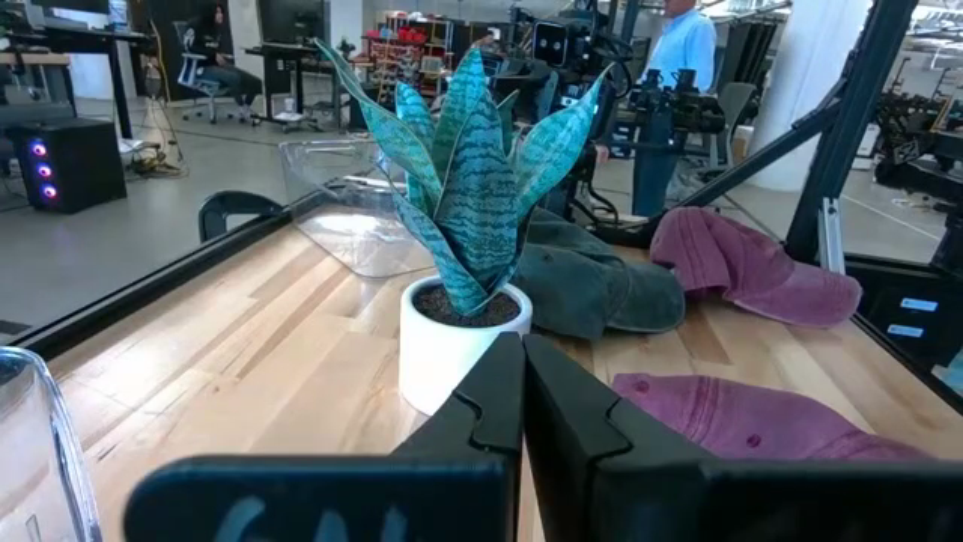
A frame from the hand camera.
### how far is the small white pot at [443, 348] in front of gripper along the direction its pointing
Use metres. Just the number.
0.206

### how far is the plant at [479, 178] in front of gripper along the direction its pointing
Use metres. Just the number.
0.206

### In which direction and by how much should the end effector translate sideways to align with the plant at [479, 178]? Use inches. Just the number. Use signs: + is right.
-0.6

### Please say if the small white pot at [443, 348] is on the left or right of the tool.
left

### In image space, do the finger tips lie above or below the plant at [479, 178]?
below

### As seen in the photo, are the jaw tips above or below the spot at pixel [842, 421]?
above

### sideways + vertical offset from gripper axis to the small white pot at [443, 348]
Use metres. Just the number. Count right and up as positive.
-0.040, -0.109

